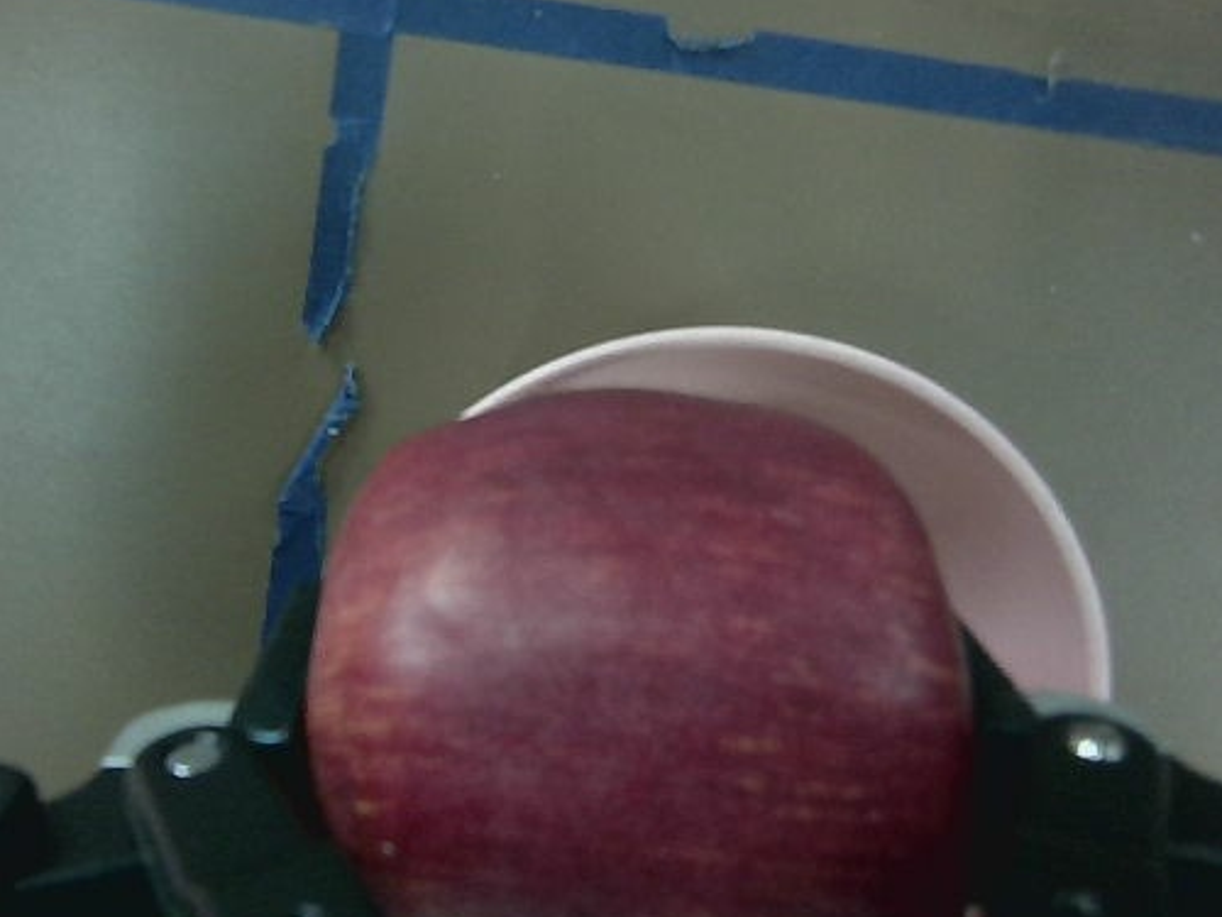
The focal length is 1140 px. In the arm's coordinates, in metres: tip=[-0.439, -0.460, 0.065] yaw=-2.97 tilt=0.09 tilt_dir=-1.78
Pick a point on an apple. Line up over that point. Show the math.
Apple: pixel (639, 661)
Where the gripper would land: (605, 637)
Gap right in the image ≈ -0.001 m
Gap up in the image ≈ 0.014 m (measured parallel to the ground, though from here the point appears below the landing spot)
Image right, in the arm's axes = (cos(yaw), sin(yaw)) = (cos(-2.97), sin(-2.97)) = (-0.985, -0.171)
Image up, in the arm's axes = (-sin(yaw), cos(yaw)) = (0.171, -0.985)
Move = gap right × image right + gap up × image up = -0.001 × (-0.985, -0.171) + 0.014 × (0.171, -0.985) = (0.003, -0.014) m
Target = tip + move = (-0.439, -0.460) + (0.003, -0.014) = (-0.436, -0.474) m
Length of the move = √(0.003² + (-0.014)²) = 0.014 m
Lined up to begin with (within 0.02 m)? 0.014 < 0.02, so yes
